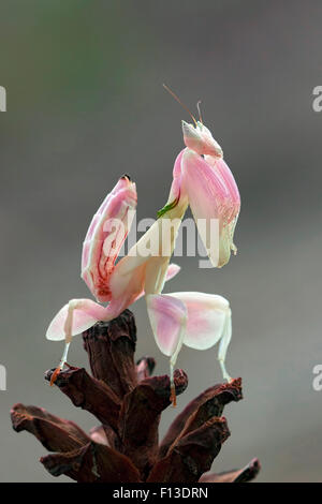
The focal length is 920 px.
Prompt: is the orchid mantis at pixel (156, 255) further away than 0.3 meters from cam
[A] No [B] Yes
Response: [A]

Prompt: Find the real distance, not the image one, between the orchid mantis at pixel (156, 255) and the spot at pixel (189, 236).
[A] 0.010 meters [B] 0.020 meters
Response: [A]

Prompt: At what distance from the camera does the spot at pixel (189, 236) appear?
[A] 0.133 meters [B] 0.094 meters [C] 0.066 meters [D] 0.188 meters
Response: [A]

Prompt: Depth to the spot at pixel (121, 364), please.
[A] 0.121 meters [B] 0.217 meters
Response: [A]

